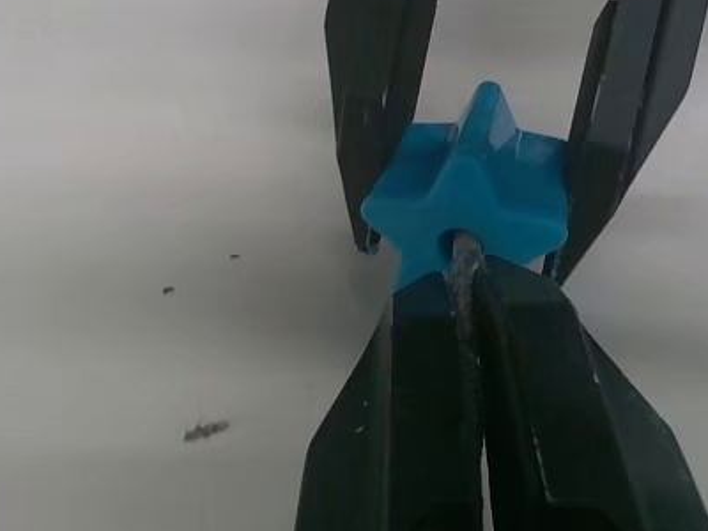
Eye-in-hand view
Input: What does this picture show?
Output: A blue star-shaped piece with a hole in it is between dark gripper fingers, above a pale surface.
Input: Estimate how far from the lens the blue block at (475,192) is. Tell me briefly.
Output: Around 10.7 cm.
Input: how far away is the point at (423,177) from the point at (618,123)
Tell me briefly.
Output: Roughly 3.3 cm in a straight line.
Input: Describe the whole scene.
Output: Dark, angular gripper fingers reach in from the top and bottom of the view around a shiny blue star-shaped object with a hole in it. Behind them is a plain whitish-grey surface with a few small dark marks on the left side.
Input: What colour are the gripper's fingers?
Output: Black
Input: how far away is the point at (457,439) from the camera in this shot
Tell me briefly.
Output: Maybe 6.4 cm.
